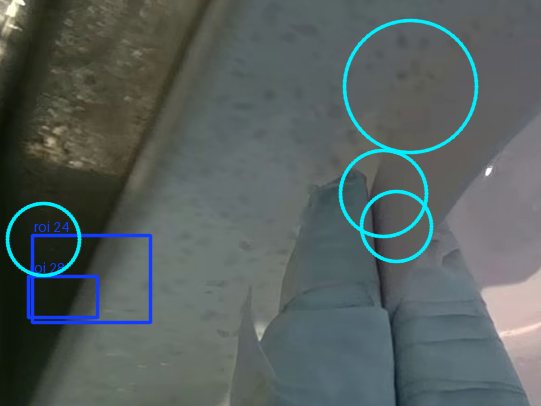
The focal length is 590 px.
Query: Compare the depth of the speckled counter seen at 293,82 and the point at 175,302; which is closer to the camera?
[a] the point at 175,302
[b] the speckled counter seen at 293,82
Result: b
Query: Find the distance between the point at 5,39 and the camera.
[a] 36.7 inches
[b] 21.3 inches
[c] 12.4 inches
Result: c
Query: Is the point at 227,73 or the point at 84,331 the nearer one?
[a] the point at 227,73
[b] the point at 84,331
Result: a
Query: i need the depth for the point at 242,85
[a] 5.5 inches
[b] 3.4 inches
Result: a
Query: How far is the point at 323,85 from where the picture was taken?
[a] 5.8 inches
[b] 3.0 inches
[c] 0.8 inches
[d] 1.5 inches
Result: a
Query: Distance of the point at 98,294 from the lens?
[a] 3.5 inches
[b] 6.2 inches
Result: b
